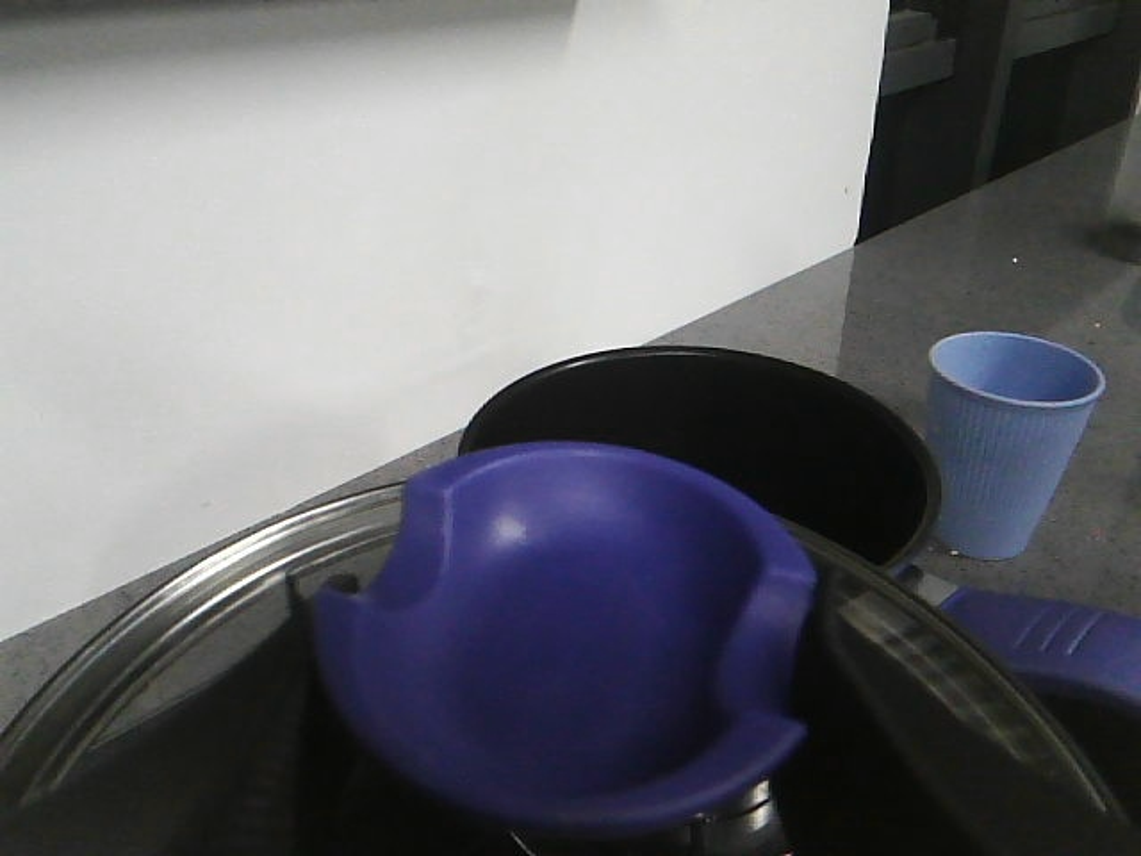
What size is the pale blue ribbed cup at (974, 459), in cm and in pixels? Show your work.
True size ~ 11.9 cm
Edge pixels: (938, 536), (1032, 338)
Size in the image = sqrt((1032 - 938)**2 + (536 - 338)**2) = 219 px
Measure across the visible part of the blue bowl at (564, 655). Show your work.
True size ~ 5.2 cm
Edge pixels: (318, 620), (794, 655)
Size in the image = sqrt((794 - 318)**2 + (655 - 620)**2) = 477 px
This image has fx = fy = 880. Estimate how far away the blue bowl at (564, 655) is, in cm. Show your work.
Depth = focal length * true size / size in the image = 880 * 5.2 / 477 = 9.6 cm
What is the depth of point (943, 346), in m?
0.47
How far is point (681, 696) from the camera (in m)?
0.10
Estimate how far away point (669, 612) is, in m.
0.11
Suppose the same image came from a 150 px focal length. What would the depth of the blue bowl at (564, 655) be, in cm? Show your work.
Depth = focal length * true size / size in the image = 150 * 5.2 / 477 = 1.6 cm
